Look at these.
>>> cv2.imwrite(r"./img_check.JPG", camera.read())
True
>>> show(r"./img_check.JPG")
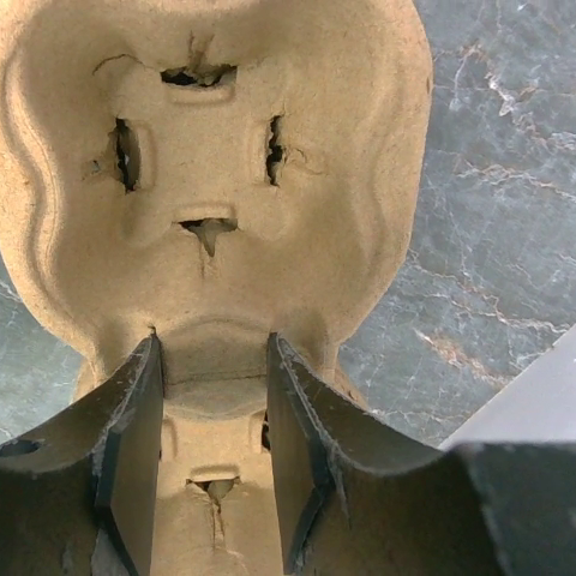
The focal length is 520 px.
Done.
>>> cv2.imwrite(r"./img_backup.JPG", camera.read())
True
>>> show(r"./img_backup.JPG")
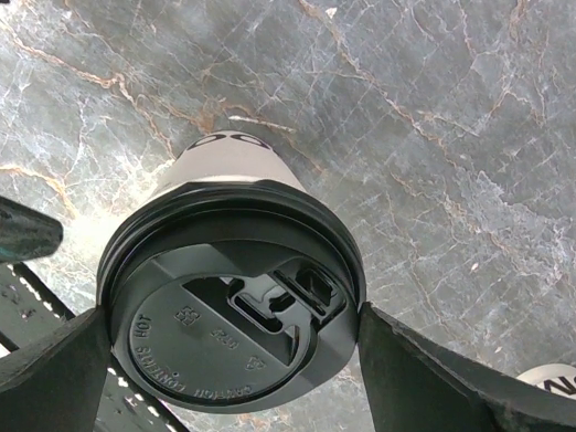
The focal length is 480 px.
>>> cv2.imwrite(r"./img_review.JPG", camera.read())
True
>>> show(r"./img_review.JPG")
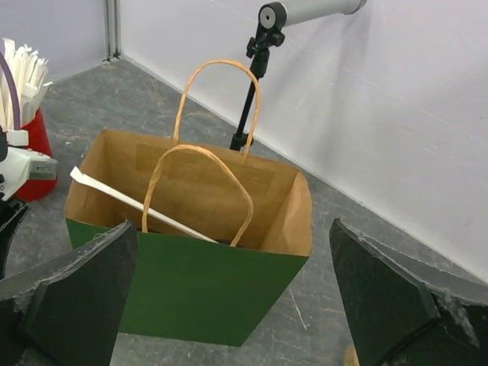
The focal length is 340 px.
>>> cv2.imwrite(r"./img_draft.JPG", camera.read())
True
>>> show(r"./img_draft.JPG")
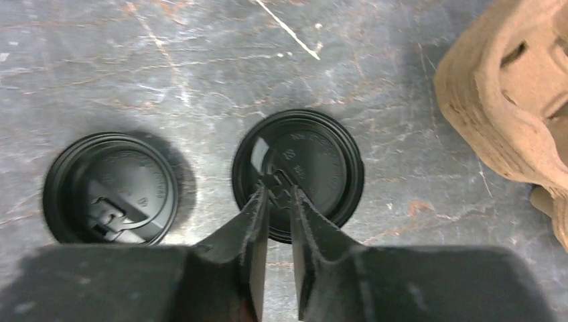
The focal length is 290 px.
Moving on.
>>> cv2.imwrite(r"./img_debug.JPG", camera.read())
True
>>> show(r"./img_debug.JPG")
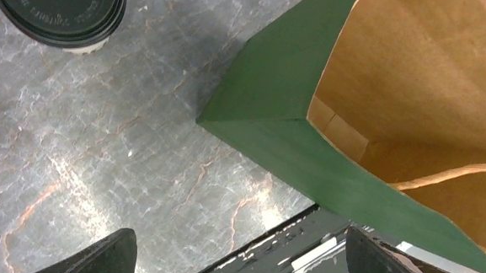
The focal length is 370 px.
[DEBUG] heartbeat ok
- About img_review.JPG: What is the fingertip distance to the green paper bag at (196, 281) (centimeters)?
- Measured from the fingertips, the green paper bag at (196, 281) is 20.8cm away.
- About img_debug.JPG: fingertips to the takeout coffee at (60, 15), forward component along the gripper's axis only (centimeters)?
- Looking down the gripper's axis, the fingertips are behind the takeout coffee at (60, 15) by 17.4cm.
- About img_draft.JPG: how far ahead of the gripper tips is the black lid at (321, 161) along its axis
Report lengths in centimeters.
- Moving straight along its axis, the tool tip reaches the level of the black lid at (321, 161) after 5.0cm.
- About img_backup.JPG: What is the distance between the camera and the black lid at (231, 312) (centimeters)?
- In camera coordinates, the black lid at (231, 312) has a depth of 14.7cm.
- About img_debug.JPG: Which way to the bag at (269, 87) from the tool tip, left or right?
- To bring the tool in line with the bag at (269, 87), nudge it right.
